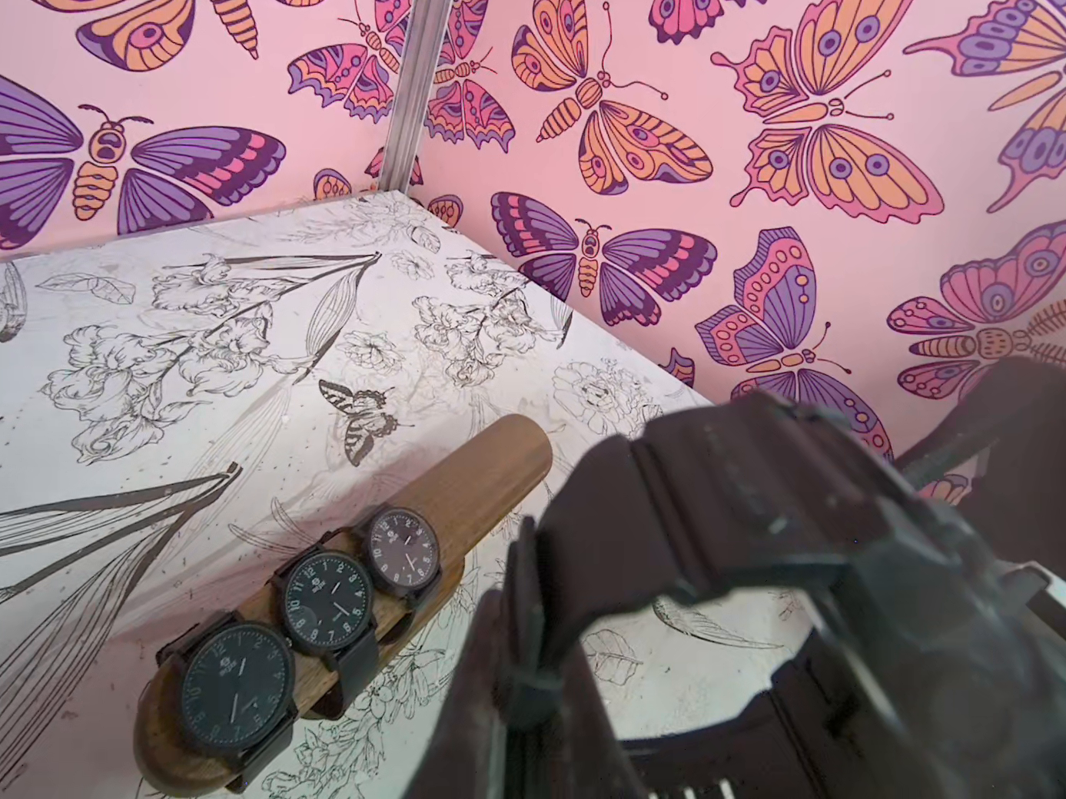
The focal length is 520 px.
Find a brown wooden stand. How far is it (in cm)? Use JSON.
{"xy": [466, 493], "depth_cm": 31.1}
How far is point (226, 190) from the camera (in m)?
0.609
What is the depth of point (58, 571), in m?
0.280
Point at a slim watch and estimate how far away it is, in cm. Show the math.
Position in the image: (399, 541)
Edges: (372, 578), (440, 560)
Size in the image = sqrt((440 - 372)^2 + (578 - 560)^2) = 70 px
Actual size: about 3.5 cm
Depth = focal length * actual size / size in the image = 520 * 3.5 / 70 = 26.0 cm
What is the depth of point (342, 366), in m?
0.476
